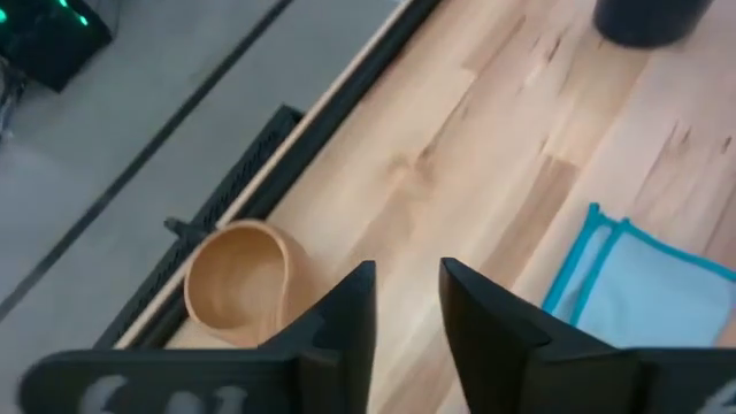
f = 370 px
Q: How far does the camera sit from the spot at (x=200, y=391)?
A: The spot at (x=200, y=391) sits about 36 mm away.
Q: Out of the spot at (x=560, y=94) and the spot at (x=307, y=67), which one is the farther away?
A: The spot at (x=307, y=67).
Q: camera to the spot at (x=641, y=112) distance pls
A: It's 327 mm away.
